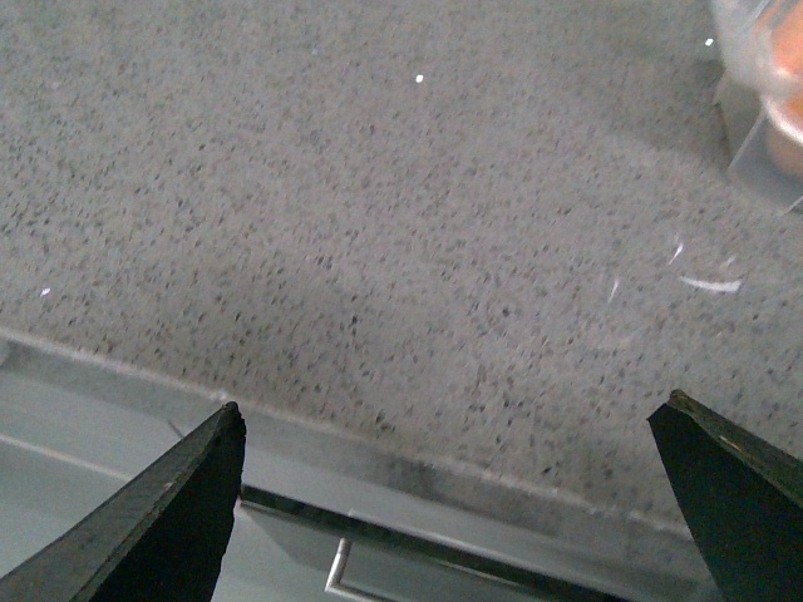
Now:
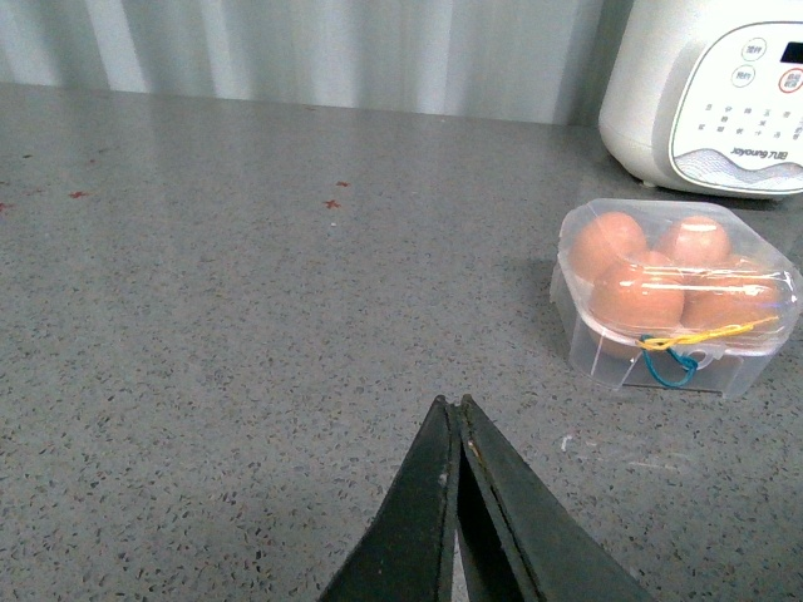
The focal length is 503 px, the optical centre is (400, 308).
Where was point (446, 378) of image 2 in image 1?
[572, 172]
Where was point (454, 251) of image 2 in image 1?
[598, 29]
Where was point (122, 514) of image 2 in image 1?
[217, 261]
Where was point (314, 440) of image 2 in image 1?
[418, 217]
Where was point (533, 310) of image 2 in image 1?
[690, 110]
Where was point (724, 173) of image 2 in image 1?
out of view
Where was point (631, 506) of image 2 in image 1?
[776, 339]
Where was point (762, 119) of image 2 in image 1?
out of view
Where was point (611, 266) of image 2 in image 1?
out of view
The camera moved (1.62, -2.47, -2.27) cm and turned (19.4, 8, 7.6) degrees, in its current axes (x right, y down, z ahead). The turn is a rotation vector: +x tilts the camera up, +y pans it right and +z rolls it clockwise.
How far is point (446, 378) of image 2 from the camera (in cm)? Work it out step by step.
In image 1: (572, 172)
Lens distortion: small
With the camera's turn undone = (572, 172) rotated by (-19.4, -8, -7.6) degrees = (484, 332)
Disparity in y = 332 - 378 = -46 px
Pixels from centre = 332 - 308 = 24 px
Depth = (focal length * move down - pixels from centre * move ahead) / disparity = (503 * (-2.47) - 24 * (-2.27)) / (-46) = (-1242.41 - (-54.48)) / (-46) = -1187.93 / (-46) = 25.8 cm
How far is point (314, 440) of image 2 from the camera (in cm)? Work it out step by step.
In image 1: (418, 217)
Lens distortion: small
With the camera's turn undone = (418, 217) rotated by (-19.4, -8, -7.6) degrees = (346, 392)
Disparity in y = 392 - 440 = -48 px
Pixels from centre = 392 - 308 = 84 px
Depth = (focal length * move down - pixels from centre * move ahead) / disparity = (503 * (-2.47) - 84 * (-2.27)) / (-48) = (-1242.41 - (-190.68)) / (-48) = -1051.73 / (-48) = 21.9 cm
